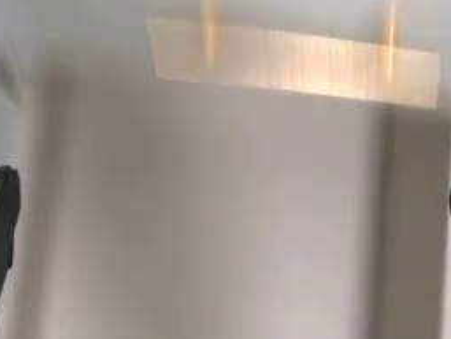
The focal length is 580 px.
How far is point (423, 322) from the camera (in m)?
0.437
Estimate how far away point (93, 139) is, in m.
0.520
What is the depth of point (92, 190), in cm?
51.4
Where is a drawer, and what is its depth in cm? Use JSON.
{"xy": [218, 290], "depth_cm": 51.0}
